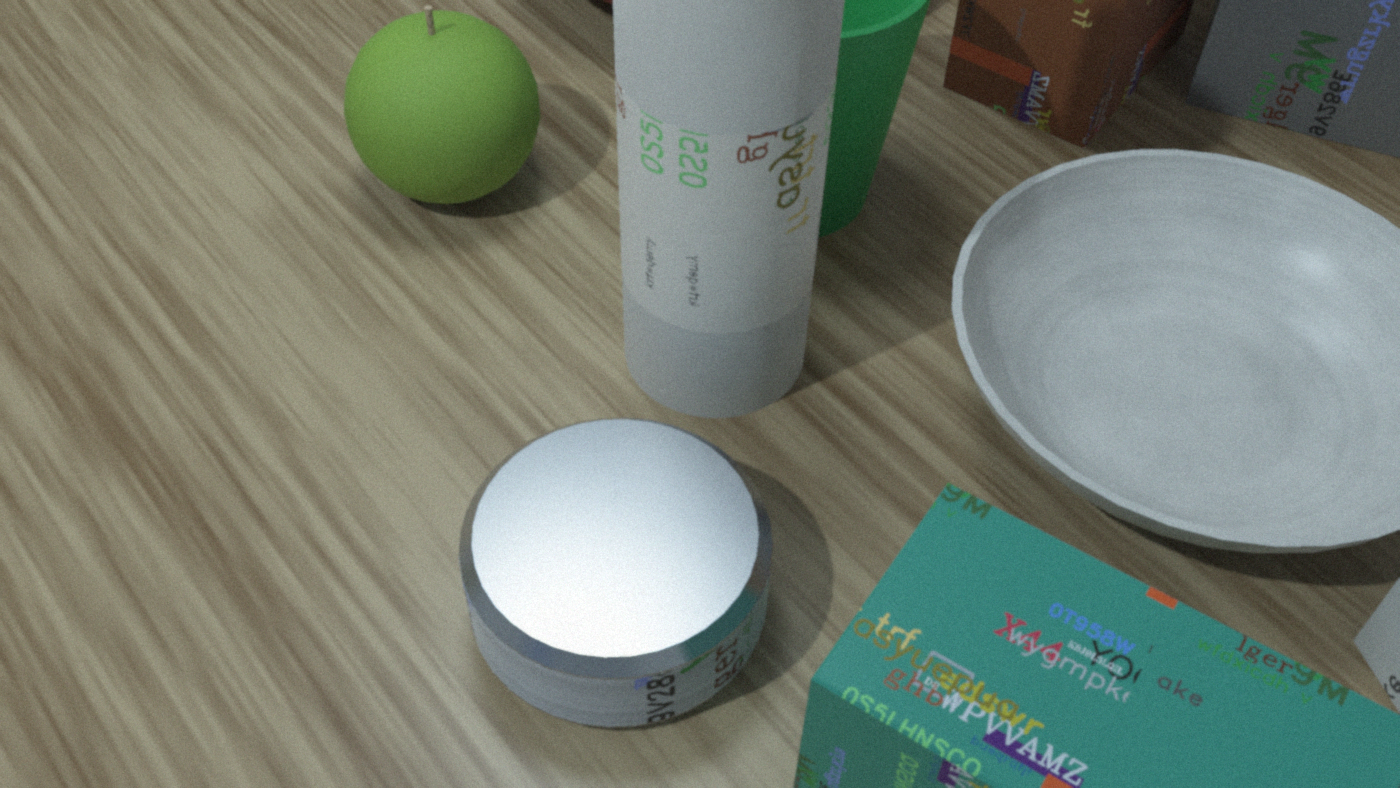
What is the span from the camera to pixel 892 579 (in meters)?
0.318

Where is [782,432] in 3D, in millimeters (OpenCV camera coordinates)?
(26, 12, 444)

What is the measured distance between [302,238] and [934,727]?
1.002ft

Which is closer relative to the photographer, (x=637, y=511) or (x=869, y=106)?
(x=637, y=511)

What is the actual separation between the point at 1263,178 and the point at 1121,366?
0.084 m

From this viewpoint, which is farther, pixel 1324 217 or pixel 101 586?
pixel 1324 217

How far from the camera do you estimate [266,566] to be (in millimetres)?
408

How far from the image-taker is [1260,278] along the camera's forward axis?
47.6 centimetres

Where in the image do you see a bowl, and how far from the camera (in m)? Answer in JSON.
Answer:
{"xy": [1194, 346], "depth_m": 0.466}

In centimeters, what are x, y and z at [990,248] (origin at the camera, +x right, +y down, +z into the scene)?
(9.5, -4.8, 45.6)

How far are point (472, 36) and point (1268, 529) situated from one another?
0.299m

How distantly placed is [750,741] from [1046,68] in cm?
28.6

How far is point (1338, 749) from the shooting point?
29.3 cm

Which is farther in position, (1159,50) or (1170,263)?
(1159,50)

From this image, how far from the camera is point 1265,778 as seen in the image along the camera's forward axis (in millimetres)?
289

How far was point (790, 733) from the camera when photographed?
1.237ft

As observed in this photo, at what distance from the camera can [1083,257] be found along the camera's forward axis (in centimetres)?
47.9

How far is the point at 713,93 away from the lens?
1.148 ft
